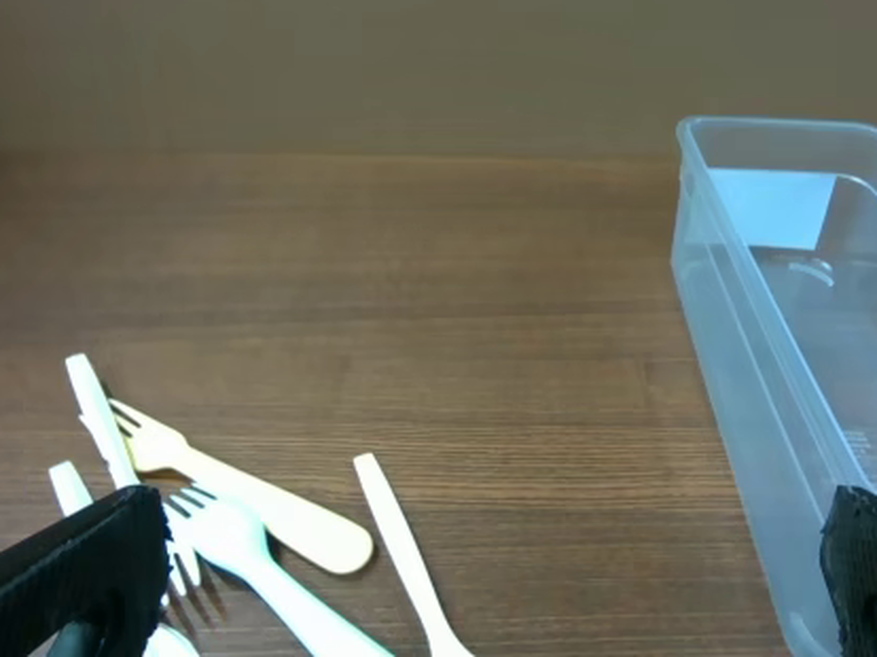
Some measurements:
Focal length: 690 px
How far off is the white fork at (227, 533) from the hand's fingertips? (Unit: cm) Tell me briefly. I'd put it at 21.2 centimeters.
